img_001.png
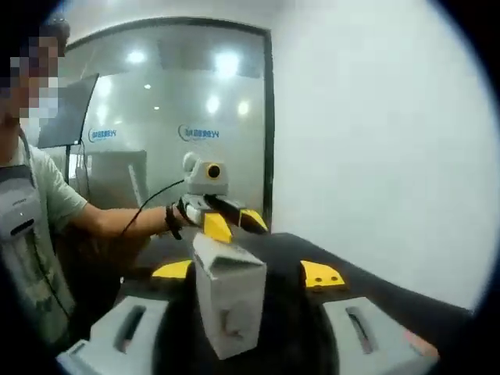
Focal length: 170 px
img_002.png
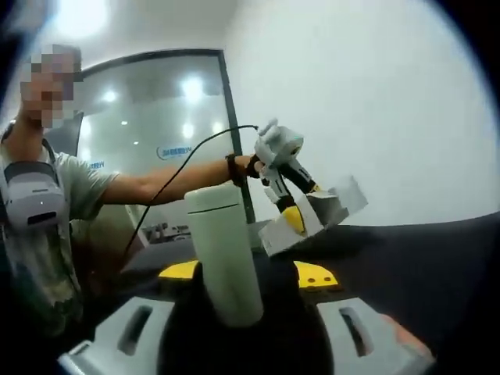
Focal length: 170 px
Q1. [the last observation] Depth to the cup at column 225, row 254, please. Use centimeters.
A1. 14.0 cm.

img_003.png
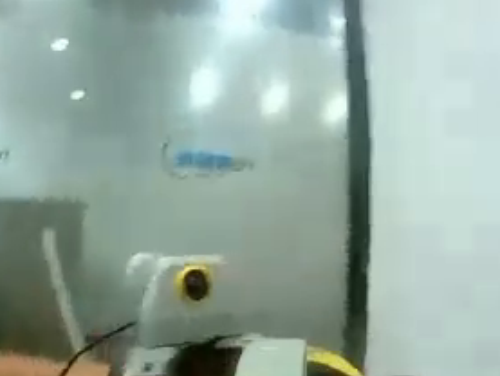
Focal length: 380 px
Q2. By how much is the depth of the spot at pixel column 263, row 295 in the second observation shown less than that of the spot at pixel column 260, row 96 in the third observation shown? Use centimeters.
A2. 87.2 cm.

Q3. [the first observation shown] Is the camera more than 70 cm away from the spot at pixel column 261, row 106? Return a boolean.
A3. True

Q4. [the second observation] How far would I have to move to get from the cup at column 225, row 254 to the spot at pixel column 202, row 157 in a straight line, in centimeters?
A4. 102.0 cm.

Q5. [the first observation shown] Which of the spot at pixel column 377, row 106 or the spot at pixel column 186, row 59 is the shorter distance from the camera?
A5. The spot at pixel column 377, row 106.

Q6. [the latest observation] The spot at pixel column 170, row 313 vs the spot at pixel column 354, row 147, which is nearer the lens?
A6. The spot at pixel column 170, row 313.

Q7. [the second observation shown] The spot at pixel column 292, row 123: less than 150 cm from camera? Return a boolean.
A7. True

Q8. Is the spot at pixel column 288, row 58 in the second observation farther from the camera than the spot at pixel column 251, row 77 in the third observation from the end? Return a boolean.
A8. False

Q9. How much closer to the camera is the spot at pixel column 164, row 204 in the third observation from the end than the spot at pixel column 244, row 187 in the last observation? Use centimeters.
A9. 14.5 cm.

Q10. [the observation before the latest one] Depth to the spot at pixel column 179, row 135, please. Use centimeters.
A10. 103.3 cm.

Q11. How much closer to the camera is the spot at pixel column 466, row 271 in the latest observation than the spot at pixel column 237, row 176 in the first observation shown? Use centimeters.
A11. 32.4 cm.

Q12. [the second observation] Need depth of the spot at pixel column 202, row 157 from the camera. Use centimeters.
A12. 108.1 cm.

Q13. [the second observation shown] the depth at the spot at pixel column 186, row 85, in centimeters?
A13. 108.5 cm.

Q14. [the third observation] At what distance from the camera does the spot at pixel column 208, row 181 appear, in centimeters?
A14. 99.9 cm.

